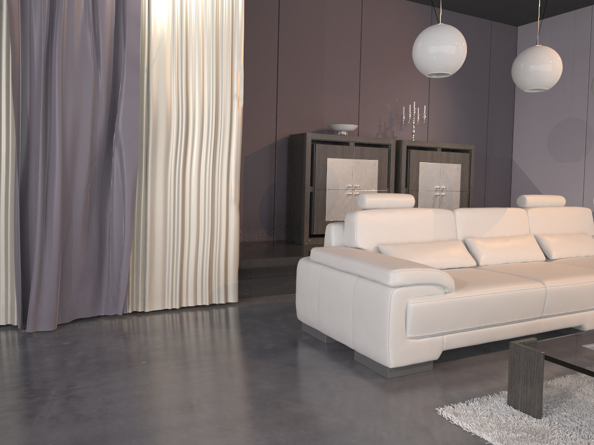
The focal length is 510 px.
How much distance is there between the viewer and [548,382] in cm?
242

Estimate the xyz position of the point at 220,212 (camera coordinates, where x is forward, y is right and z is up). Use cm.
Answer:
(370, -55, -11)

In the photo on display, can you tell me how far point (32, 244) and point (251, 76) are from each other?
2708 mm

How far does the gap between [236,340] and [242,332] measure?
0.51ft

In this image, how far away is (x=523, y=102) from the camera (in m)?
6.66

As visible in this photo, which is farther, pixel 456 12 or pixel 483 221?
pixel 456 12

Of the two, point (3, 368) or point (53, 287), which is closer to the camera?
point (3, 368)

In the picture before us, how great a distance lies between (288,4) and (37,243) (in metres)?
3.42

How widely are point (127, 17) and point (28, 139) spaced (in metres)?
0.95

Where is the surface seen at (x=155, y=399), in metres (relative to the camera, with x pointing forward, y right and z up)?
(2.15, -0.59, -0.85)

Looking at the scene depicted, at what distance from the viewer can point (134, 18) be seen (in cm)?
321

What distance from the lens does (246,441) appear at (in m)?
1.83

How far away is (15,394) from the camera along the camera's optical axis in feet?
7.11

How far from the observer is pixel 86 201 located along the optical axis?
124 inches

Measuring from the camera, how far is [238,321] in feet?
11.0

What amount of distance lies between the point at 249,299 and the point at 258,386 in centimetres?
163

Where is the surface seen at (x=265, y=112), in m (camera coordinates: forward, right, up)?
(5.10, -0.31, 0.84)

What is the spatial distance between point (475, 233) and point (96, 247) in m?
2.51

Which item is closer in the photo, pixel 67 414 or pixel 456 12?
pixel 67 414

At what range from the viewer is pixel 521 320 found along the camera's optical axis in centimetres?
282

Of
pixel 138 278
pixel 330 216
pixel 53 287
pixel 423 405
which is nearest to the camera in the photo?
pixel 423 405

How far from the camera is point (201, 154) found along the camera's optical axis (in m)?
3.62

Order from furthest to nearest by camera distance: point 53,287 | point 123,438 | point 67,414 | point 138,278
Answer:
point 138,278, point 53,287, point 67,414, point 123,438
